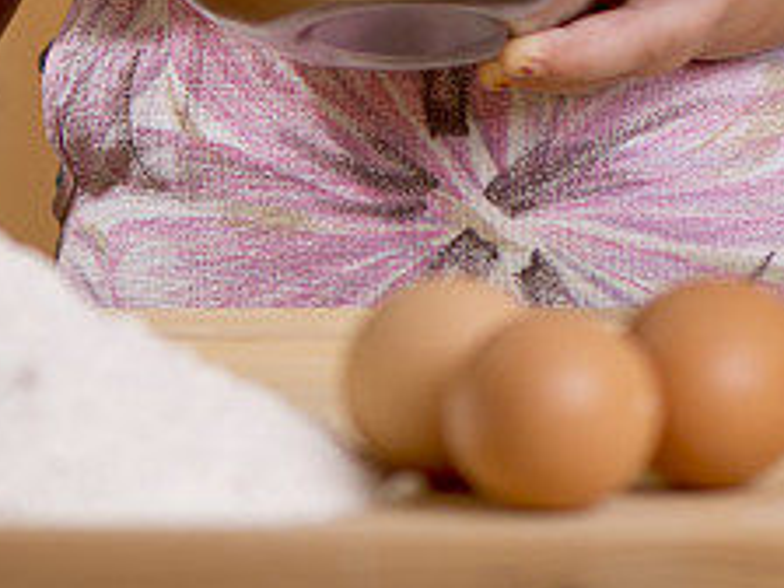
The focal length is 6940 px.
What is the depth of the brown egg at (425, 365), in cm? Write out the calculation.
Edges: (472, 280), (382, 472)
Real size ≈ 5.1 cm
Size in the image = √((472 − 382)² + (472 − 280)²) = 212 px
Depth = focal length × real size ÷ size in the image = 6940 × 5.1 ÷ 212 = 167.0 cm
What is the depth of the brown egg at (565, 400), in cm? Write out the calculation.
Edges: (443, 411), (661, 411)
Real size ≈ 5.0 cm
Size in the image = 661 − 443 = 218 px
Depth = focal length × real size ÷ size in the image = 6940 × 5.0 ÷ 218 = 159.2 cm
